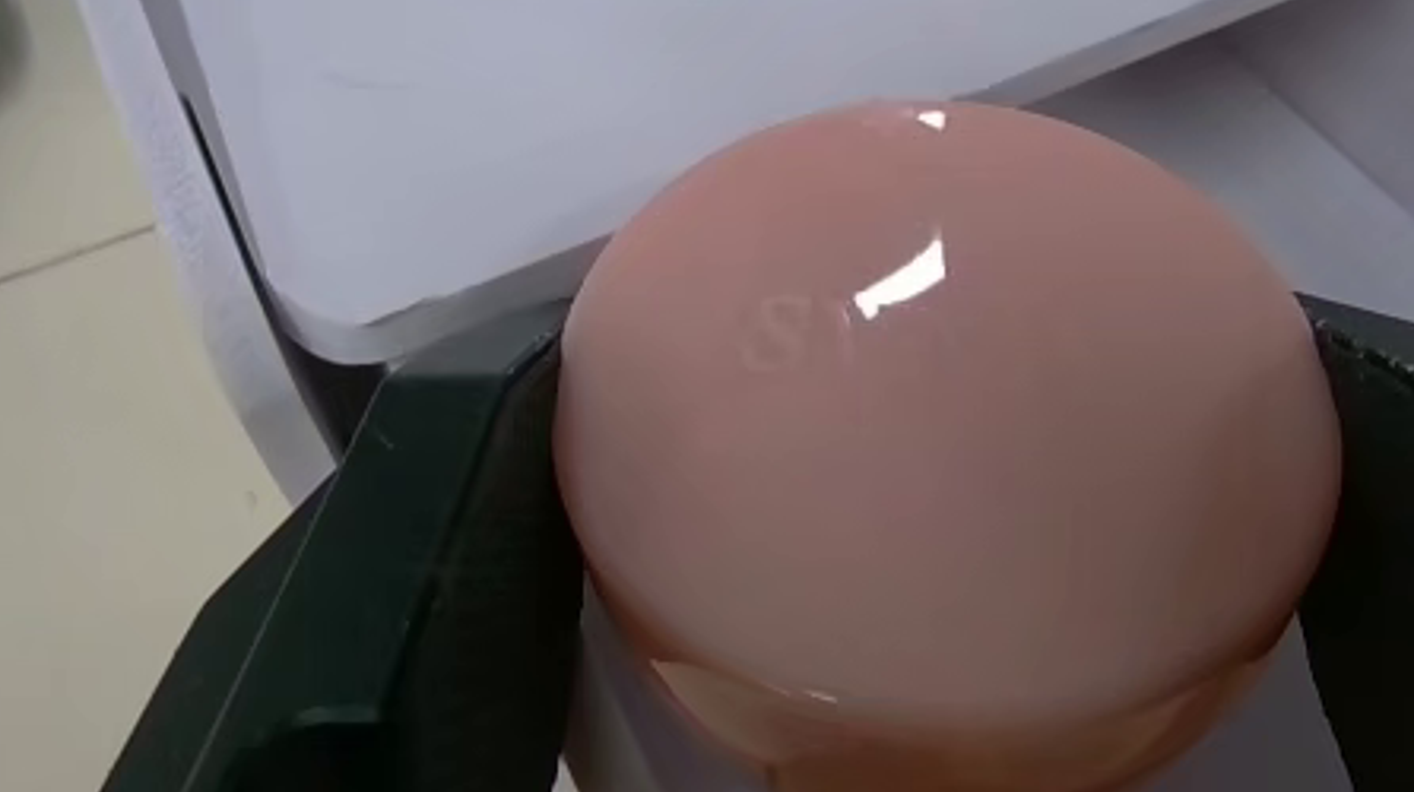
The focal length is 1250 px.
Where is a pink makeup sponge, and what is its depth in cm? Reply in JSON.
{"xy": [949, 445], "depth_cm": 8.3}
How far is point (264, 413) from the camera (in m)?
0.098
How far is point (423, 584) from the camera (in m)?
0.066
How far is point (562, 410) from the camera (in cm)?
9.1
